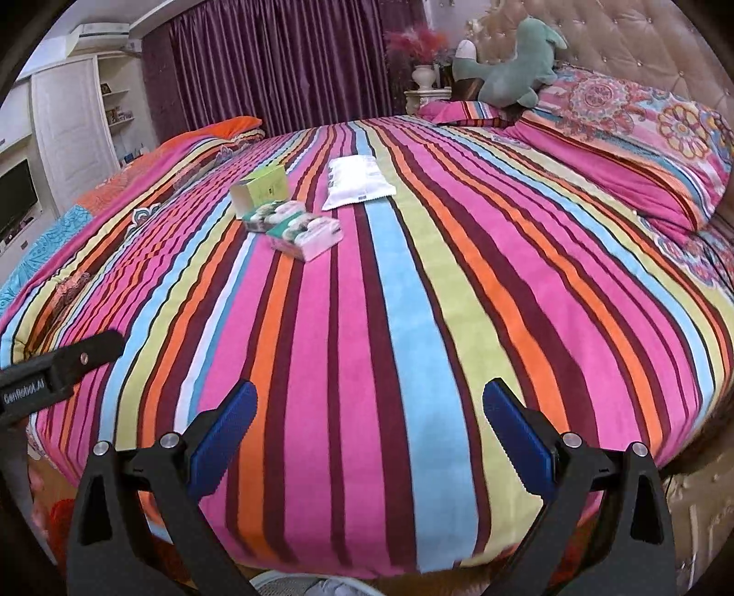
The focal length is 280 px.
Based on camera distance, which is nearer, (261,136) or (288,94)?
(261,136)

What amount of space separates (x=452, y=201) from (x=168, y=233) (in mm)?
493

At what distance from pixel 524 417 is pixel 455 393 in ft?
0.23

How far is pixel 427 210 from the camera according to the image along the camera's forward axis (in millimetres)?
313

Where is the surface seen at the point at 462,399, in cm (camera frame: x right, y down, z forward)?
(5.0, 5.4, 14.4)

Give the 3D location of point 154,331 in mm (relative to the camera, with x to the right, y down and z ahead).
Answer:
(-216, 30, 217)

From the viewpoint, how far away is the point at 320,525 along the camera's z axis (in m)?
0.11

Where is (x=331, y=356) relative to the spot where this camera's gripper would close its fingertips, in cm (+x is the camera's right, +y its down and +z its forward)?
(-2.7, -0.1, 4.7)

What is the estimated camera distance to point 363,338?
0.19 metres

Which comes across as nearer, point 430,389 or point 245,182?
point 430,389

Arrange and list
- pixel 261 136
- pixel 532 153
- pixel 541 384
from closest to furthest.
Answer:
pixel 541 384 < pixel 532 153 < pixel 261 136

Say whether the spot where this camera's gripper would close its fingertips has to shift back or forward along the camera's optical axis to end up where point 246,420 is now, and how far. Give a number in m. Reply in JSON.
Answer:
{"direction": "back", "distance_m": 0.035}

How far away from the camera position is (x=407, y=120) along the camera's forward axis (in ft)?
3.50

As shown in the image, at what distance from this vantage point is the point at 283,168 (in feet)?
1.26

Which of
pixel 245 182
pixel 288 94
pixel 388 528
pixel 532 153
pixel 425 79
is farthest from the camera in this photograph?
pixel 288 94

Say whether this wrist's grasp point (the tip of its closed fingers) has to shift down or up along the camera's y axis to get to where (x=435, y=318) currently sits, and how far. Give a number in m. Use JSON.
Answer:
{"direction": "up", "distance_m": 0.024}

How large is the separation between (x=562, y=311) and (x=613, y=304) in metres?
0.06

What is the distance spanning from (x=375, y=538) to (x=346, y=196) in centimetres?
34.5

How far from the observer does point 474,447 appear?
4.94 inches

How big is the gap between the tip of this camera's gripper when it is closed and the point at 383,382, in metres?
0.03

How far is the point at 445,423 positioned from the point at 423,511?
1.96 inches

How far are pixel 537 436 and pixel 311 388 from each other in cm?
12.8

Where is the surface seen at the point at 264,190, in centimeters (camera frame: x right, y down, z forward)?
(-15.2, -15.7, 35.7)

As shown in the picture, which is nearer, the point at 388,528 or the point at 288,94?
the point at 388,528

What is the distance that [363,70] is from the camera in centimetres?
202.2

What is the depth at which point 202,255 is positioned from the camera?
0.31m

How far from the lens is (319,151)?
2.220 feet
